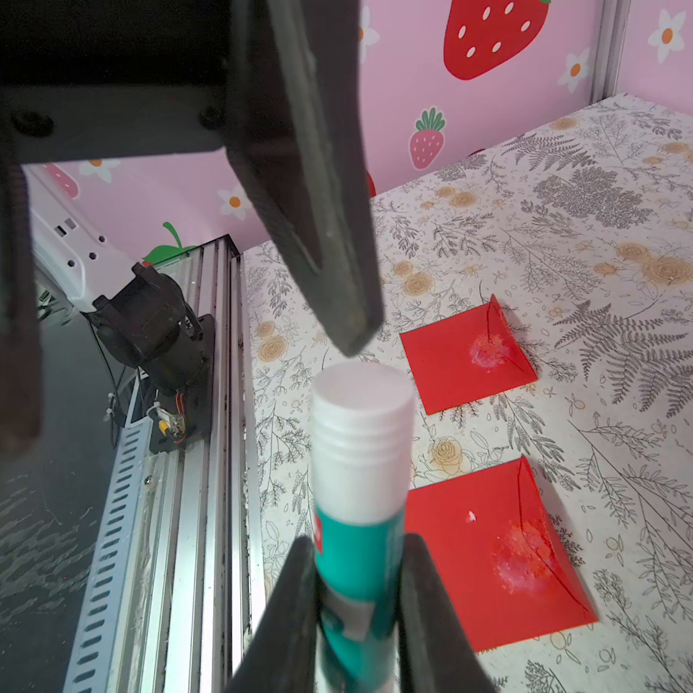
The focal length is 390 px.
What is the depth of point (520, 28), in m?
0.633
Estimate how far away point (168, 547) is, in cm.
36.8
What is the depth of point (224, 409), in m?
0.461
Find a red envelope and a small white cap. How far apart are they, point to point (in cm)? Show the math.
Red envelope: at (479, 518), depth: about 31.0 cm
Small white cap: at (364, 395), depth: about 7.1 cm
Difference in the image plane: about 15.7 cm
Depth difference = 31.0 - 7.1 = 23.9 cm
Straight-line distance = sqrt(difference in the image plane^2 + depth difference^2) = sqrt(15.7^2 + 23.9^2) = 28.6 cm
